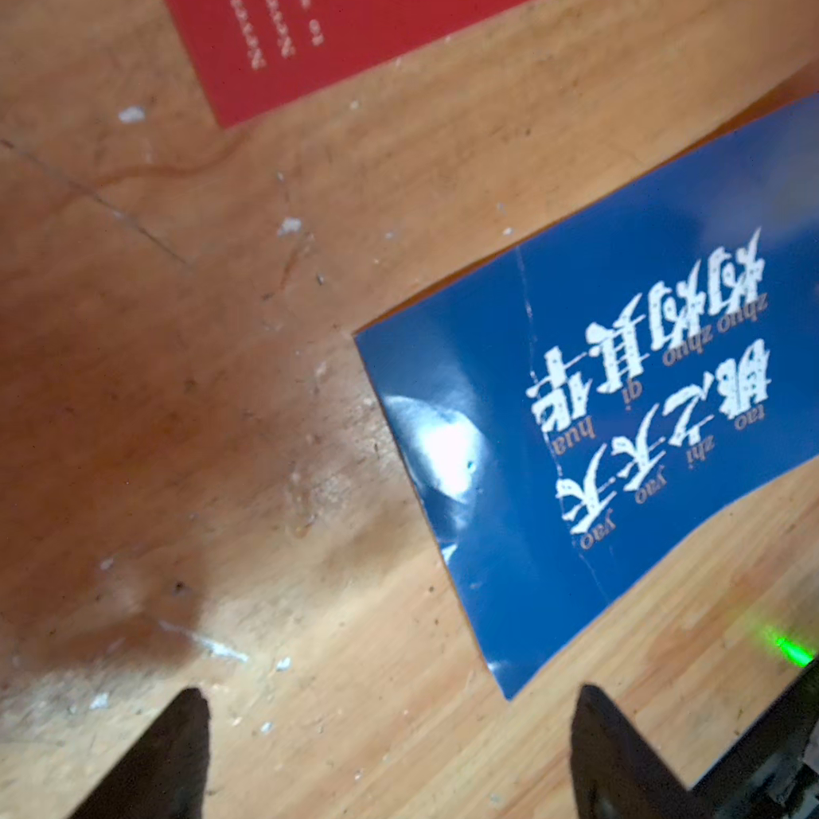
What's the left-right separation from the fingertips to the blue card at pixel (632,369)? Should be 6.3 cm right.
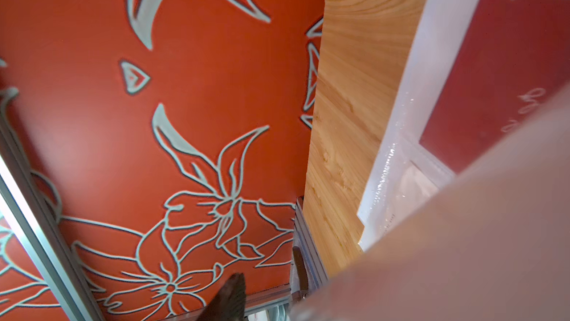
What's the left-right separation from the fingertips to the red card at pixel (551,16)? Should be 9.4 cm right.
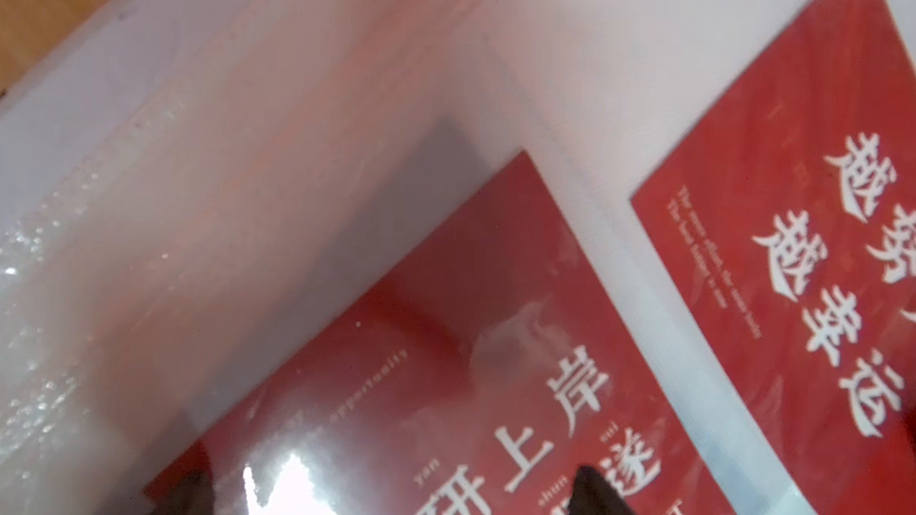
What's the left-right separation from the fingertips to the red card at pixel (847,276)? Should be 13.3 cm right.
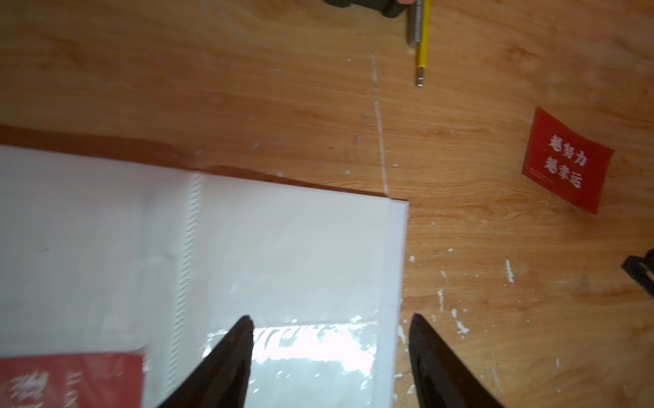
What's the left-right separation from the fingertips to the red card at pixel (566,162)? Should be 32.9 cm right.
